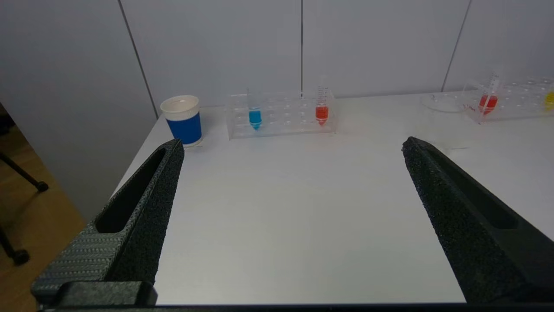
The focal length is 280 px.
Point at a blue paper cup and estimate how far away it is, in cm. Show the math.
Location: (179, 106)
Edges: (167, 122), (199, 119)
Size in pixels = sqrt((199 - 167)**2 + (122 - 119)**2) = 32 px
Real size ~ 6.5 cm
Depth = focal length * real size / size in pixels = 280 * 6.5 / 32 = 56.9 cm
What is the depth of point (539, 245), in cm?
6.7
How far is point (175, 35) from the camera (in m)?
0.657
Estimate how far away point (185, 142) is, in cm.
59.7
